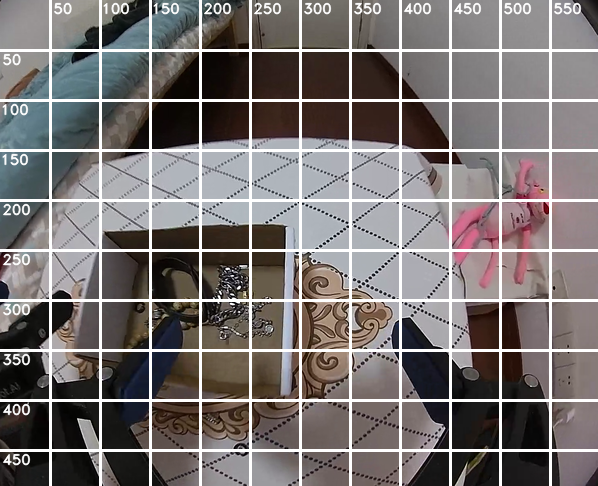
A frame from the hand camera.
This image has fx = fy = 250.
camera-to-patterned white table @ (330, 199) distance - 28.1 centimetres
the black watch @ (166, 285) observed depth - 22.7 centimetres
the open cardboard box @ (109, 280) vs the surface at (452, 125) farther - The surface at (452, 125)
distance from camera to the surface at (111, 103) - 35.1 centimetres
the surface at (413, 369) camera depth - 8.2 centimetres
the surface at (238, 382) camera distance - 18.9 centimetres
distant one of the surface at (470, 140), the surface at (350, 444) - The surface at (470, 140)
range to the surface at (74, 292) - 21.8 centimetres
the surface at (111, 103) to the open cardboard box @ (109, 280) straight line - 42.0 centimetres
